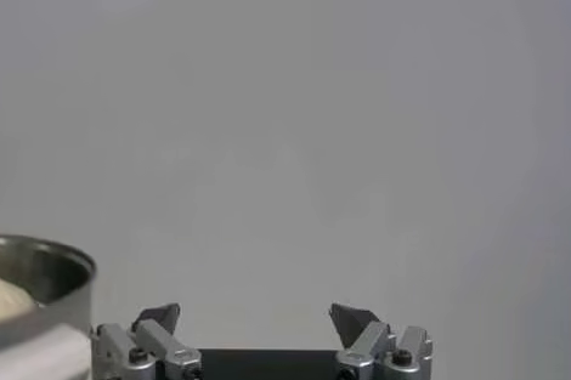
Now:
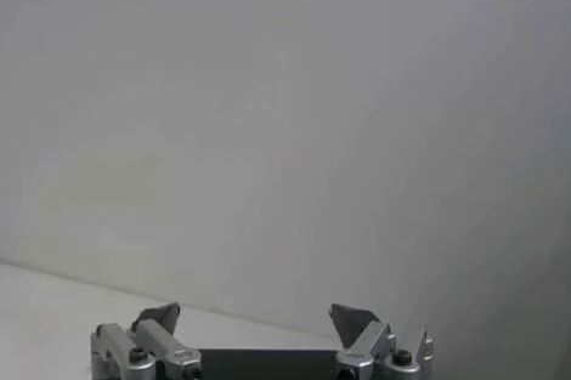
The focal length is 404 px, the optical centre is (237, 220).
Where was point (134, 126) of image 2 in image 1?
[274, 238]
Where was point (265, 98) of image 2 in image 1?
[424, 207]
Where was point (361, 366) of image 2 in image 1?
on the gripper
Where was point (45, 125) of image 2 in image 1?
[185, 237]
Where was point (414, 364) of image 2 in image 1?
on the gripper
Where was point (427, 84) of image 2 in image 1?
out of view
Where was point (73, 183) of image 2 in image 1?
[213, 295]
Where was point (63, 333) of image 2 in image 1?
out of view
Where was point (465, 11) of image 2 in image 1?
out of view
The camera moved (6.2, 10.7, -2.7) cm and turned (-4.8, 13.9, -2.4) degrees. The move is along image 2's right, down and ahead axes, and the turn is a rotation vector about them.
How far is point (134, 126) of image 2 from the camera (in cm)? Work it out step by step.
In image 1: (274, 238)
Lens distortion: small
With the camera's turn undone = (274, 238) rotated by (4.8, -13.9, 2.4) degrees = (175, 203)
Shift in y = 203 − 126 = 77 px
Pixels from centre = 203 − 220 = -17 px
Depth = (focal length × move down − pixels from centre × move ahead) ÷ shift = (404 × 10.7 − (-17) × (-2.7)) ÷ 77 = (4322.8 − 45.9) ÷ 77 = 4276.9 ÷ 77 = 55.5 cm
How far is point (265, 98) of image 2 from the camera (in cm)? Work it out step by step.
In image 1: (424, 207)
Lens distortion: small
With the camera's turn undone = (424, 207) rotated by (4.8, -13.9, 2.4) degrees = (317, 180)
Shift in y = 180 − 98 = 82 px
Pixels from centre = 180 − 220 = -40 px
Depth = (focal length × move down − pixels from centre × move ahead) ÷ shift = (404 × 10.7 − (-40) × (-2.7)) ÷ 82 = (4322.8 − 108) ÷ 82 = 4214.8 ÷ 82 = 51.4 cm
